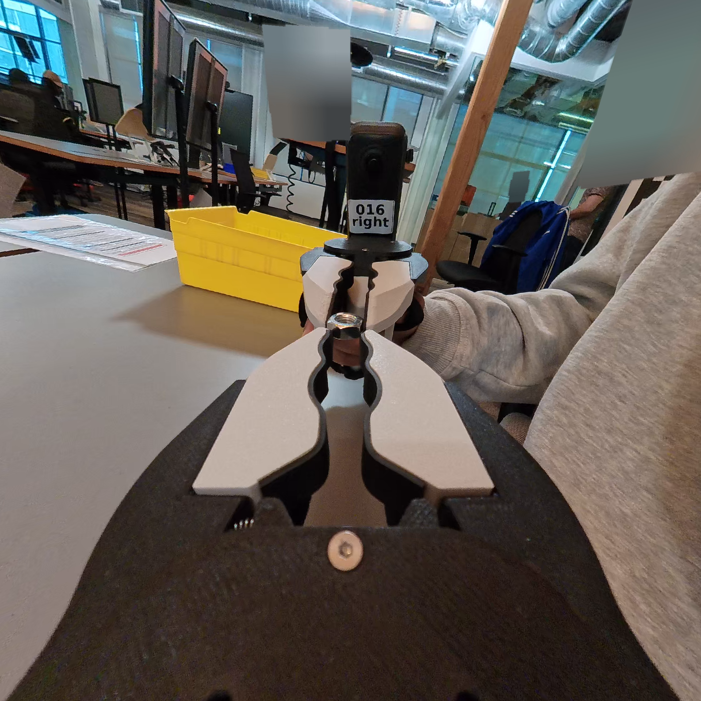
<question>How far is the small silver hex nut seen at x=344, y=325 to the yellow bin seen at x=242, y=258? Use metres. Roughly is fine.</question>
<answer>The segment joining the small silver hex nut seen at x=344, y=325 and the yellow bin seen at x=242, y=258 has a length of 0.33 m.</answer>
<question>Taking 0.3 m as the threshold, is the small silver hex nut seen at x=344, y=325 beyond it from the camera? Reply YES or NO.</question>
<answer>NO</answer>
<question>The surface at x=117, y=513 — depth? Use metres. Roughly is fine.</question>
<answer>The surface at x=117, y=513 lies at roughly 0.06 m from the camera.</answer>
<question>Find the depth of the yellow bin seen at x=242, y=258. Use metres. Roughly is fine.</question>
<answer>The range from the camera to the yellow bin seen at x=242, y=258 is 0.41 m.</answer>
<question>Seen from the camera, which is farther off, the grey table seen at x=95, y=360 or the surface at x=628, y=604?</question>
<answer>Between the grey table seen at x=95, y=360 and the surface at x=628, y=604, the more distant from the lens is the grey table seen at x=95, y=360.</answer>
